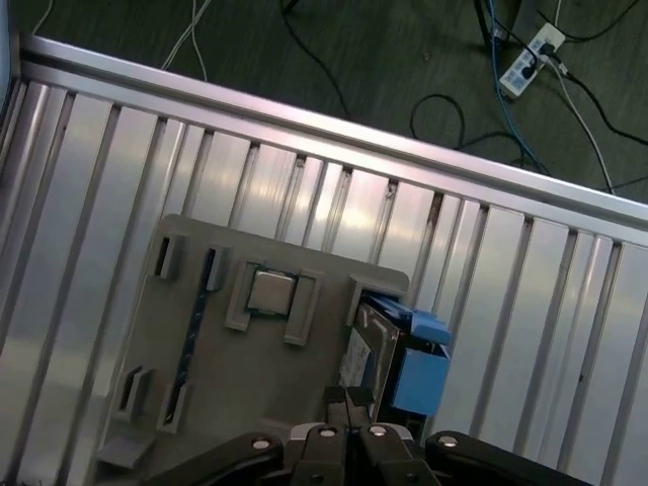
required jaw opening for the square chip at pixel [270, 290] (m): 0.031
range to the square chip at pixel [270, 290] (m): 0.315
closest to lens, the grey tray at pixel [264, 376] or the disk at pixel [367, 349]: disk
